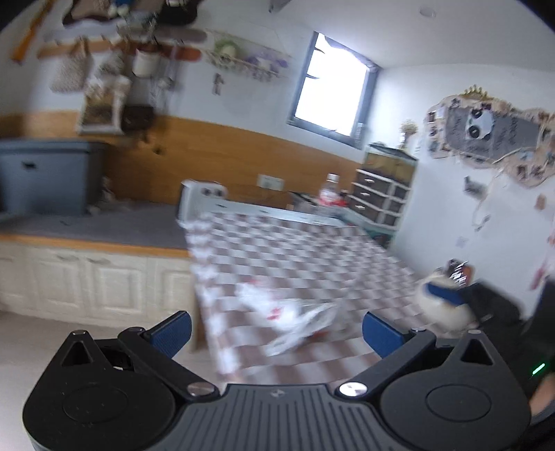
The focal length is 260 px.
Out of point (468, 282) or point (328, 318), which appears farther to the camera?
point (468, 282)

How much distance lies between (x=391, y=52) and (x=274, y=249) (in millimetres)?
1732

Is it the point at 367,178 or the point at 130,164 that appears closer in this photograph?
the point at 130,164

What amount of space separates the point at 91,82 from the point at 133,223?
35.38 inches

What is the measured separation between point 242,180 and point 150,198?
0.60 meters

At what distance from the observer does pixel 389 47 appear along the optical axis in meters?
1.22

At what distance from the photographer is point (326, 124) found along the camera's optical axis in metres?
1.73

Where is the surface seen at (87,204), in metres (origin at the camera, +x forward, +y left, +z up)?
(1.048, 0.967, 0.253)

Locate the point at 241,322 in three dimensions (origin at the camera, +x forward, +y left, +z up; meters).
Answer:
(0.376, 0.053, -0.102)

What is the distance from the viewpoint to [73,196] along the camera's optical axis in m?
0.95

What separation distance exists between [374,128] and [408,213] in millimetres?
771

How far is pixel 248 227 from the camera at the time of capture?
771 mm

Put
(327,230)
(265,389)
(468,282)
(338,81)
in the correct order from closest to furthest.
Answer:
(265,389), (468,282), (327,230), (338,81)

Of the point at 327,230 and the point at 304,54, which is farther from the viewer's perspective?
the point at 304,54

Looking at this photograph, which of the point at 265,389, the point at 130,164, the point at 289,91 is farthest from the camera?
the point at 289,91

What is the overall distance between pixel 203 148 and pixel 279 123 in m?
0.51

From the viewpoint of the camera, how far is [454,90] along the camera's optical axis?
3.476 ft

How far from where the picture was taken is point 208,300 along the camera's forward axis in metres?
0.43

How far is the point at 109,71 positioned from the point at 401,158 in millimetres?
1753

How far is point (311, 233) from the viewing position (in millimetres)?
894

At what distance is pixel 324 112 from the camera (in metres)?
1.69

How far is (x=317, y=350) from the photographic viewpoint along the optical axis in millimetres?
359

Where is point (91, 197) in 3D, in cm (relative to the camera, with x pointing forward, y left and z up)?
(108.7, 98.1, 29.4)
